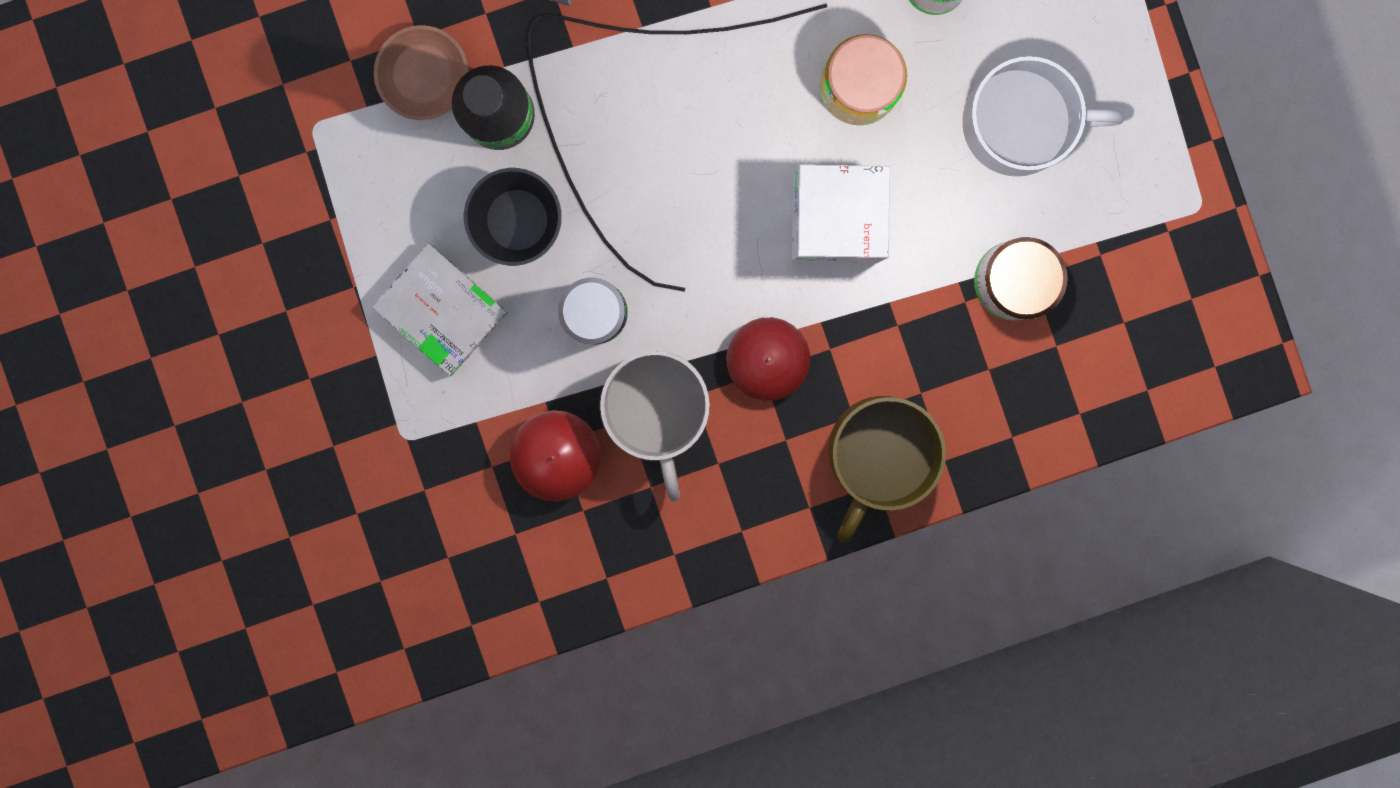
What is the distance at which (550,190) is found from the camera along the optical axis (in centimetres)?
294.2

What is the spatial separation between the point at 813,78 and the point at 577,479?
0.389 metres

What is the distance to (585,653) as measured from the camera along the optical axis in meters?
3.709

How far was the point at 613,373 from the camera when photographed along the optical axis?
2910 millimetres

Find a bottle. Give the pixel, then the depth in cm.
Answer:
[493, 107], 278.8 cm

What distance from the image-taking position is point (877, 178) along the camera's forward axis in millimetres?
2828

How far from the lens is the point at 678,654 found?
3.709m

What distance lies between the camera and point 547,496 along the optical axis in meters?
2.972

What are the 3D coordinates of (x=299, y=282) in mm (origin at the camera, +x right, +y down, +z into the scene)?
(-334, -93, 3020)

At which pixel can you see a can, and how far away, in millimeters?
[1020,279], 2899 millimeters

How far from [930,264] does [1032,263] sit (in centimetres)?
14.3

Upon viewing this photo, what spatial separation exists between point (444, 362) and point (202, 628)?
11.92 inches

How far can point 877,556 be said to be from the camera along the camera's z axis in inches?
145.99

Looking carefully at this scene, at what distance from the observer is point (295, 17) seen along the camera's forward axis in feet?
9.900

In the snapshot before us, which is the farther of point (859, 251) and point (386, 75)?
point (386, 75)

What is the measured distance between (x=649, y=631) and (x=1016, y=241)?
36.95 inches

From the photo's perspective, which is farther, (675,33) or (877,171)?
(675,33)

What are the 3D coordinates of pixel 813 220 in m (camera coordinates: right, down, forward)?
(0.089, -0.135, 2.829)
